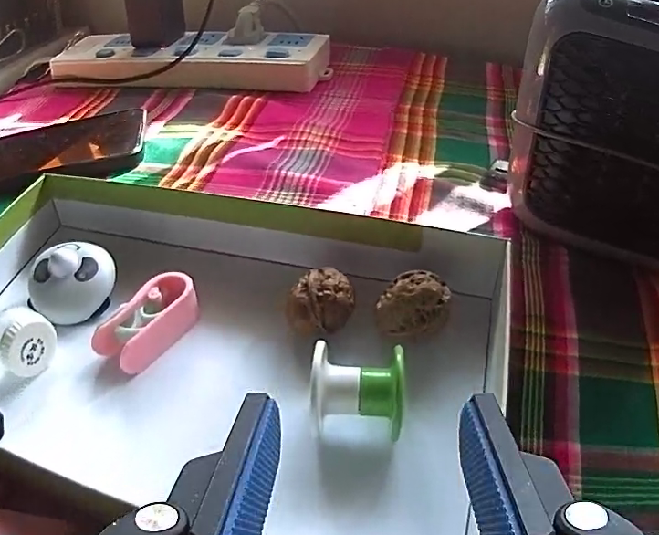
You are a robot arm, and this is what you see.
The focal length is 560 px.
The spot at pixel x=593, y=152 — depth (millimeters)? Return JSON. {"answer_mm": 234}
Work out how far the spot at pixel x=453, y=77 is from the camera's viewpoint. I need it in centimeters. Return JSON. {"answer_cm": 45.2}
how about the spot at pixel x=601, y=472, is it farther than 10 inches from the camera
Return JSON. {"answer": false}
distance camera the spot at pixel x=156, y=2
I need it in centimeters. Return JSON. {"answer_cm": 42.0}
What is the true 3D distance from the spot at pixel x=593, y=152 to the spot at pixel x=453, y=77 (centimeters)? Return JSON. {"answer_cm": 24.4}
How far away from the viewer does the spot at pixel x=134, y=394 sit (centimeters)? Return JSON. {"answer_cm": 21.2}
